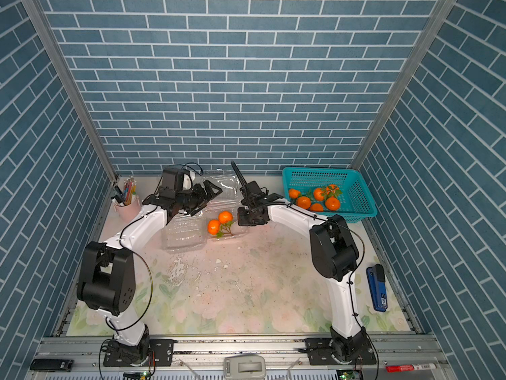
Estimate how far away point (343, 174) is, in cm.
113.8
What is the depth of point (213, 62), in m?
0.85
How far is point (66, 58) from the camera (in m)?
0.85
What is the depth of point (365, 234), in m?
1.04
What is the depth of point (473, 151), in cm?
66.0
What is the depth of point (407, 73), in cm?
86.7
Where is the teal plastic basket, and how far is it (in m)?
(356, 205), 1.084 m
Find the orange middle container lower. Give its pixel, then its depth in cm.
(332, 187), 110.3 cm
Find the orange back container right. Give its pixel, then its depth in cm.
(332, 203), 107.6 cm
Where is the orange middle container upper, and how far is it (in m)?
(318, 192), 1.098 m
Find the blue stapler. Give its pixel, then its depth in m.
(376, 273), 0.875 m
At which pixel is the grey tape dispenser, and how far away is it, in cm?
(239, 367), 70.5 cm
